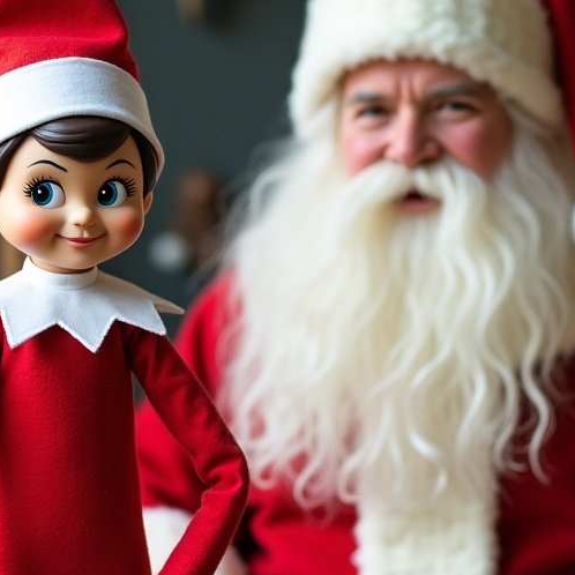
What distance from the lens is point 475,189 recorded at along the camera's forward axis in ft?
4.06

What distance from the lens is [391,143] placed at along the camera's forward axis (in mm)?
1251

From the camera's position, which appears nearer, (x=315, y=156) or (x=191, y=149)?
(x=315, y=156)

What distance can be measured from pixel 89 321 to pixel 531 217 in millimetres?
506

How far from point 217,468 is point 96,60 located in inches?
10.0

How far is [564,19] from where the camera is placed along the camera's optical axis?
1.28m

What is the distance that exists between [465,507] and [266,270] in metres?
0.29

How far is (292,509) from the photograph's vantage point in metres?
1.30

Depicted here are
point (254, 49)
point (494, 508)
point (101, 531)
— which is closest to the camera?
point (101, 531)

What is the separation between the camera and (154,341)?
35.4 inches

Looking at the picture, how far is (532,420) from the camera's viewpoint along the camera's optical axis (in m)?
1.24

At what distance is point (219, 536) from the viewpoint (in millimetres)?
871

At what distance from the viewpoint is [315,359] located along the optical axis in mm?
1256

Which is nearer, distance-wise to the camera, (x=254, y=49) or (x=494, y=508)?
(x=494, y=508)

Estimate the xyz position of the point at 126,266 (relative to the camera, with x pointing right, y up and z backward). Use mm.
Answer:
(-250, 33, -2281)

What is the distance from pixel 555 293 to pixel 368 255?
0.16 meters

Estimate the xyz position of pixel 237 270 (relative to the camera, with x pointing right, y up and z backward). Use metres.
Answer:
(-0.05, 0.02, -1.41)

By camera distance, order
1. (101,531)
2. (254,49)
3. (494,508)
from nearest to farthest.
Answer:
(101,531) < (494,508) < (254,49)

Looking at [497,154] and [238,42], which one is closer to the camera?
[497,154]

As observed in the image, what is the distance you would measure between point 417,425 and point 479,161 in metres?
0.23

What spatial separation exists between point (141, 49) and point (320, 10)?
97cm

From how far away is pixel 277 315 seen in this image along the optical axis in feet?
4.29

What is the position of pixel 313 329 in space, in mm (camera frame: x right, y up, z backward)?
(22, -36, -1270)
